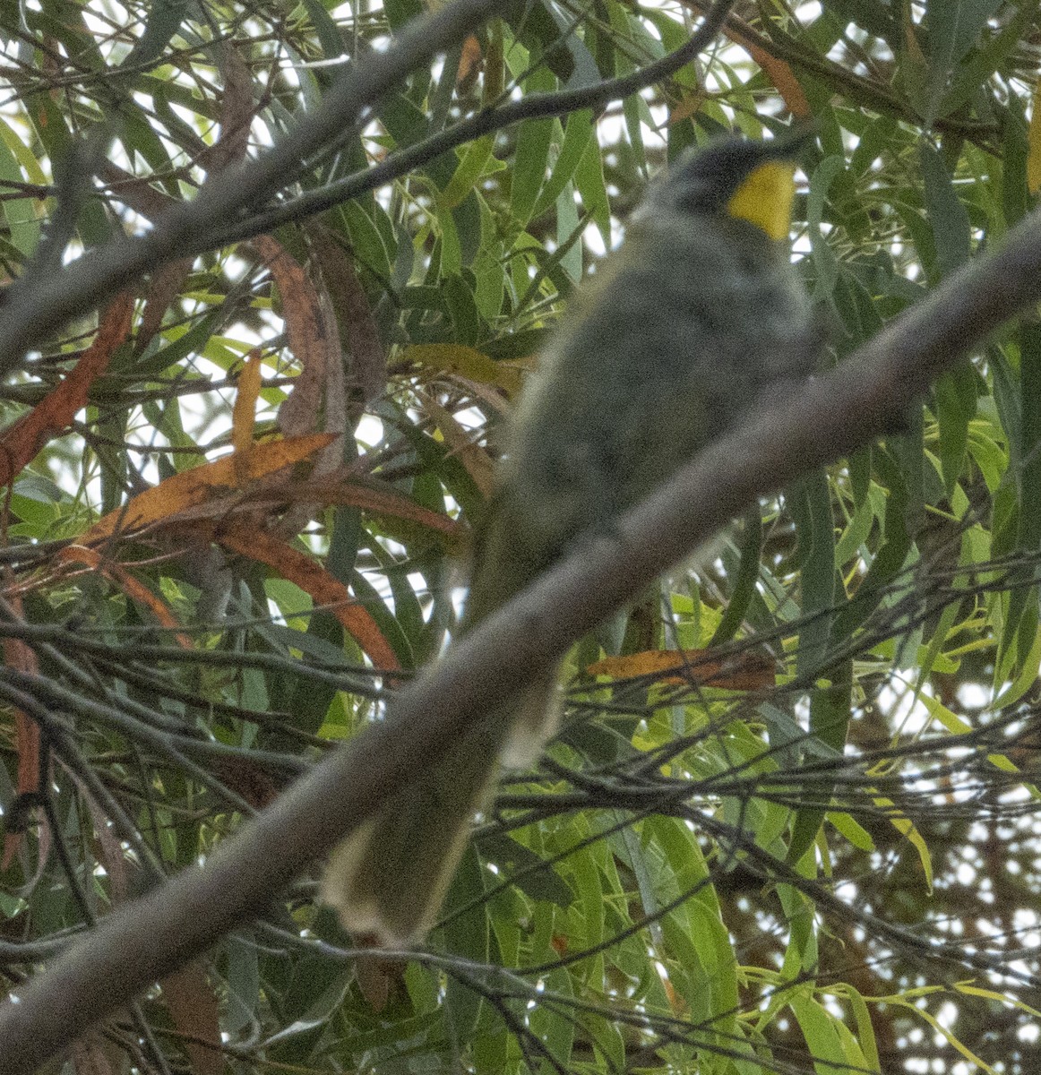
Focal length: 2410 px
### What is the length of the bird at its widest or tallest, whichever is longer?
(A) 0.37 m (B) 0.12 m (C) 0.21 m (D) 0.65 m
C

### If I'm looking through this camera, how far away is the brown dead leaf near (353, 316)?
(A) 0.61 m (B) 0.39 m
A

